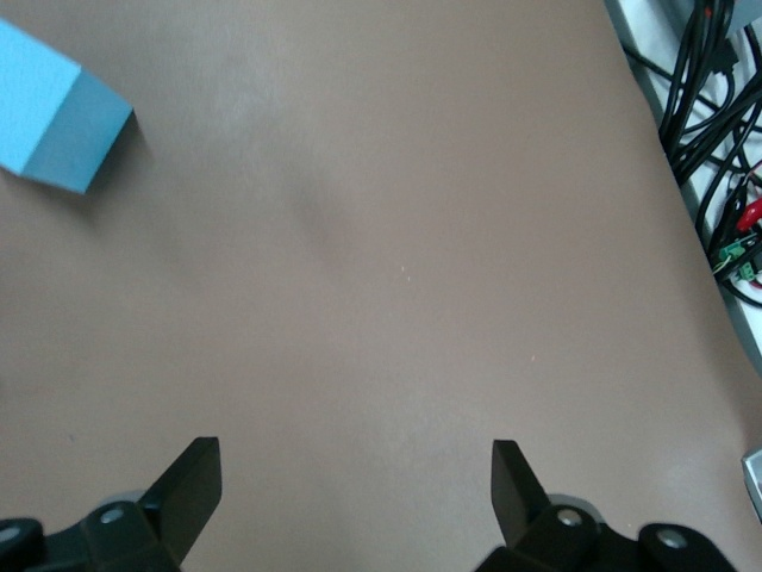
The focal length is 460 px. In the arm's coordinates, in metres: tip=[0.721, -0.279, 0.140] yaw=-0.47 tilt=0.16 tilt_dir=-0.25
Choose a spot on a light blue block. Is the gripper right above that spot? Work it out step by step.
Light blue block: at (54, 125)
Going straight down, the gripper lands at: (335, 374)
Gap right in the image ≈ -0.136 m
Gap up in the image ≈ 0.142 m
Image right, in the arm's axes = (cos(yaw), sin(yaw)) = (cos(-0.47), sin(-0.47)) = (0.892, -0.453)
Image up, in the arm's axes = (-sin(yaw), cos(yaw)) = (0.453, 0.892)
Move = gap right * image right + gap up * image up = -0.136 * (0.892, -0.453) + 0.142 * (0.453, 0.892) = (-0.057, 0.188) m
Target = tip + move = (0.721, -0.279) + (-0.057, 0.188) = (0.664, -0.091) m
Length of the move = sqrt((-0.057)^2 + 0.188^2) = 0.196 m
Lined up (within 0.02 m)? 0.196 >= 0.02, so no
